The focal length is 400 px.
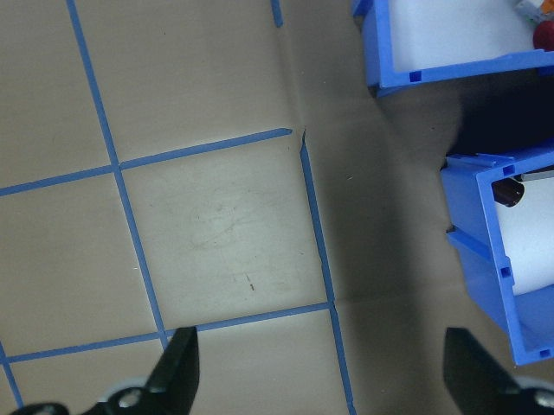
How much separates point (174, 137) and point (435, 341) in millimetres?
442

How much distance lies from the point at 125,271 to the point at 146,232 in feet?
0.211

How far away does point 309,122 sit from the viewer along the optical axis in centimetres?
49.7

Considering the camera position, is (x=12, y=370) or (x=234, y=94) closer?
(x=234, y=94)

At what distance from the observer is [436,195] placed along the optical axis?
50.9 centimetres

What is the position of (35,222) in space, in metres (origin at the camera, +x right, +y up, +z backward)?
(-0.328, -0.020, -0.537)

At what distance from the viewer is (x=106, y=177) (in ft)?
1.709

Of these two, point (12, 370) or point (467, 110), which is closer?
point (467, 110)

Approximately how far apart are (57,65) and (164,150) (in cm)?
16.6

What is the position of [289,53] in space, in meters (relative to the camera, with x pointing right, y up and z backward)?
(0.011, 0.187, -0.483)

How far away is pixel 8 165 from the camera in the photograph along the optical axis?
0.523 m

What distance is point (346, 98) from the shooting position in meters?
0.490

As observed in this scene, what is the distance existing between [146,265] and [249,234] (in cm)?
14.8

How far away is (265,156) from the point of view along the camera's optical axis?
508mm

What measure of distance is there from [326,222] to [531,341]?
0.839 feet

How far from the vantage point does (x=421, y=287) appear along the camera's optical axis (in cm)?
53.3

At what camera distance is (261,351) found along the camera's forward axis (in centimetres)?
56.0

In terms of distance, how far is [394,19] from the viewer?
1.504 ft

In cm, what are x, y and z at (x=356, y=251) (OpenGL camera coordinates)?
(9.9, -5.7, -52.7)

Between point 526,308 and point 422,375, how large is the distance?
0.168m
